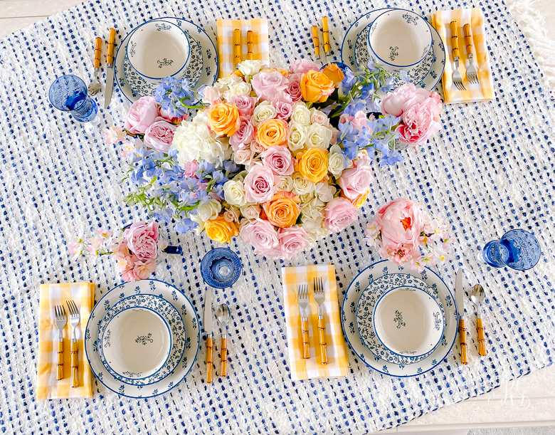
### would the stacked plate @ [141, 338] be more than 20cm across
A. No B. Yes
B. Yes

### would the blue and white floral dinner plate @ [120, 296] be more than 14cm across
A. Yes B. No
A. Yes

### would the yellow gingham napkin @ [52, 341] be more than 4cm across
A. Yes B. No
A. Yes

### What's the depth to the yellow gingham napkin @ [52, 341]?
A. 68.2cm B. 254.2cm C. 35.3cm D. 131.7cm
D. 131.7cm

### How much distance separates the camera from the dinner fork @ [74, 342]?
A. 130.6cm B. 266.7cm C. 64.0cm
A. 130.6cm

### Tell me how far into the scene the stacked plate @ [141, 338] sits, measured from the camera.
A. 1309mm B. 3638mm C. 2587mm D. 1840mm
A. 1309mm

